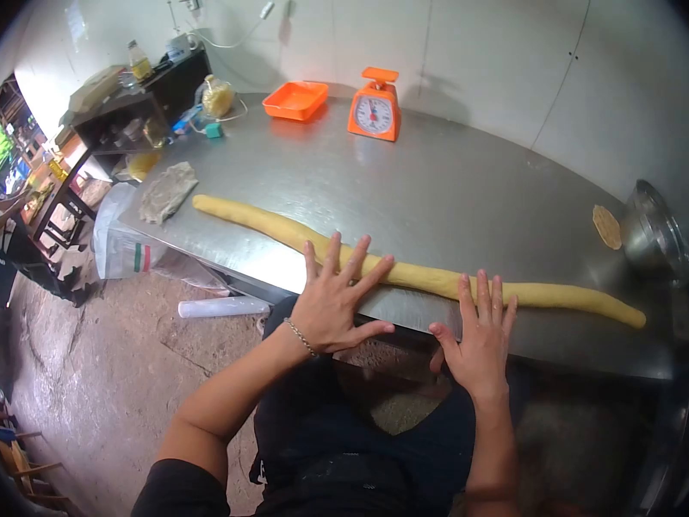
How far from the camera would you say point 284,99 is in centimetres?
66.4

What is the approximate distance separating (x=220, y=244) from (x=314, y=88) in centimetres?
51.4

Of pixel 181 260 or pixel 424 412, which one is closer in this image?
pixel 424 412

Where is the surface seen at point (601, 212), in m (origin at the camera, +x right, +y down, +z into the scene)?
(0.757, -0.137, 0.492)

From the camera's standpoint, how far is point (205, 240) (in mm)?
493

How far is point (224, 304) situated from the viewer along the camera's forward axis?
1.156m

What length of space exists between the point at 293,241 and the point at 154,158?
1123mm

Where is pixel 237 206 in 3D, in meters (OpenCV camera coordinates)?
(-0.205, -0.098, 0.470)

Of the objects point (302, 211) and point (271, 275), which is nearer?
point (271, 275)

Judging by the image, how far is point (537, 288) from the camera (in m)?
0.383

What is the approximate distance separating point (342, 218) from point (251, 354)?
28.7cm

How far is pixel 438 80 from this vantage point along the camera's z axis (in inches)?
21.99

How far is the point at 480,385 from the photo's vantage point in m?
0.306

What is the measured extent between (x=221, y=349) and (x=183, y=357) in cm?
23.2

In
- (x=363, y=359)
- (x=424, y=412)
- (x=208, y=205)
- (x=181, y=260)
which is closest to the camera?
(x=208, y=205)

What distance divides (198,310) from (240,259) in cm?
89.1

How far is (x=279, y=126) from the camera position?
0.675 m

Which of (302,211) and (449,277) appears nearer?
(449,277)

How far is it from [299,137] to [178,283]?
3.739 ft

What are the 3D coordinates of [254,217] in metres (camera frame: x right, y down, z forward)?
(-0.164, -0.074, 0.461)

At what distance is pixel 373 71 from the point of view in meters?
0.488

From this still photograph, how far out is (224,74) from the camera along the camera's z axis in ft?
2.314

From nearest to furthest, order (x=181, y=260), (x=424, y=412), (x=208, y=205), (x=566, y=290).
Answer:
(x=566, y=290)
(x=208, y=205)
(x=424, y=412)
(x=181, y=260)
